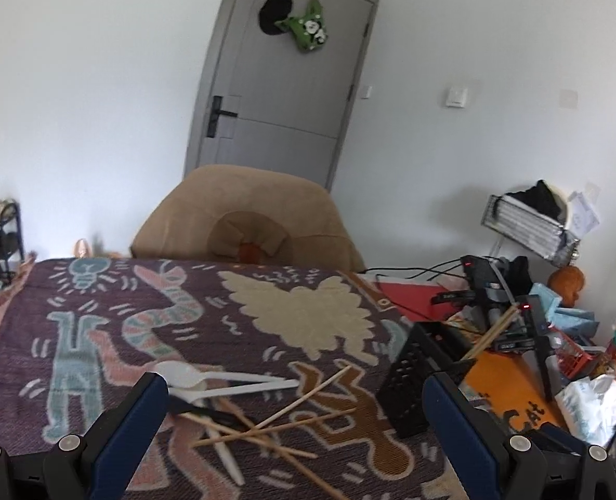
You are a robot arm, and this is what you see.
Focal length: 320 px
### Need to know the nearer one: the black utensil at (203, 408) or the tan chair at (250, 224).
black utensil

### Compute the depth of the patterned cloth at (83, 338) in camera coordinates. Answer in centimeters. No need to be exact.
32

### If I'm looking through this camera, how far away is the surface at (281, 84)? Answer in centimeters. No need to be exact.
161

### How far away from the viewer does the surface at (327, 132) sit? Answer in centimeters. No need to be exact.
183

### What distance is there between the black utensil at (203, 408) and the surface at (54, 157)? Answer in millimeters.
1736

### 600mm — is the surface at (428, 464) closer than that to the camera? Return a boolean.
True

